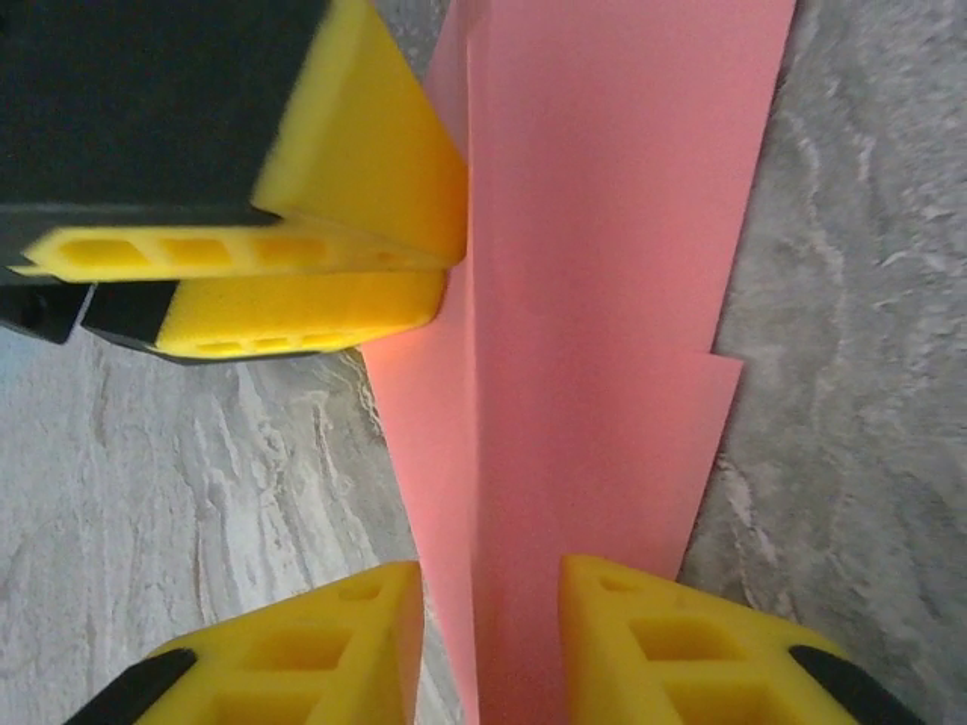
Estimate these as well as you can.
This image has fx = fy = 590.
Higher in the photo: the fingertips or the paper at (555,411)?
The paper at (555,411).
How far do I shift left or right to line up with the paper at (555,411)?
Right: 12 mm.
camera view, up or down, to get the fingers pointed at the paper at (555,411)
Up.
